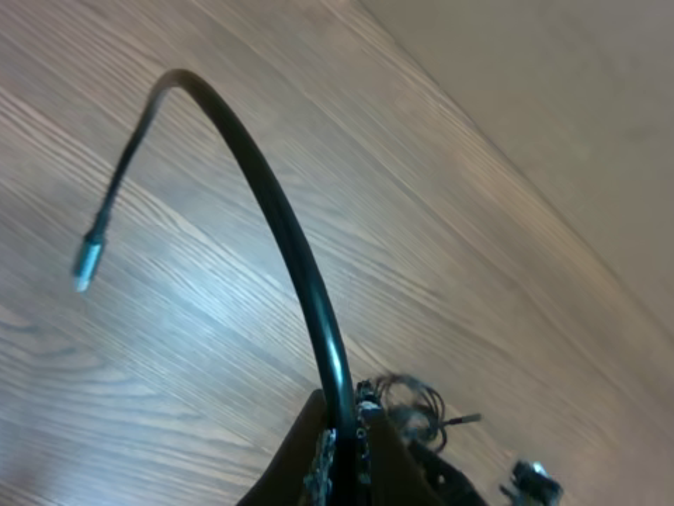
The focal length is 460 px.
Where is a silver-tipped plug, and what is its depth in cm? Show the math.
Position in the image: (91, 245)
Opposite edges: (77, 291), (95, 235)
Apparent size = √((95 - 77)² + (291 - 235)²) = 59 px
Actual size ≈ 5.6 cm
Distance from the camera = focal length × actual size / apparent size = 460 × 5.6 / 59 = 43.7 cm
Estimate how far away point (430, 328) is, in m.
0.627
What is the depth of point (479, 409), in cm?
66.0
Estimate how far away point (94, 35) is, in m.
0.456
